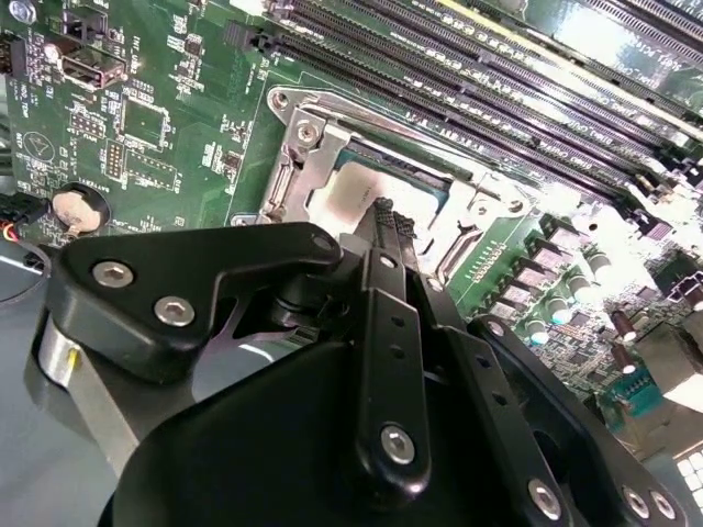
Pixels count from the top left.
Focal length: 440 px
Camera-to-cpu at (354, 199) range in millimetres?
163 mm.
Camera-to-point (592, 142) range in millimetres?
144 mm.
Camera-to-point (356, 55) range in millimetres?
137 mm.
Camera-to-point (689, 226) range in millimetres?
163 mm.
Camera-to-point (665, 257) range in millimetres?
171 mm.
